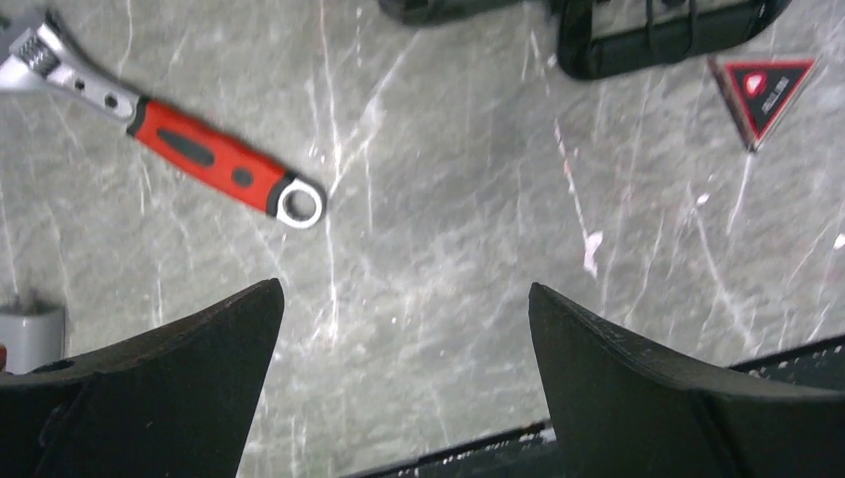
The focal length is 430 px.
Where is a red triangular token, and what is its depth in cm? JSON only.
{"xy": [761, 85], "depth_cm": 27.3}
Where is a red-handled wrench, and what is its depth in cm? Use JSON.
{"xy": [42, 67], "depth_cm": 26.7}
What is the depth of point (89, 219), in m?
0.302
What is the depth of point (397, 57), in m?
0.277
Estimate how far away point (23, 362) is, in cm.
30.2
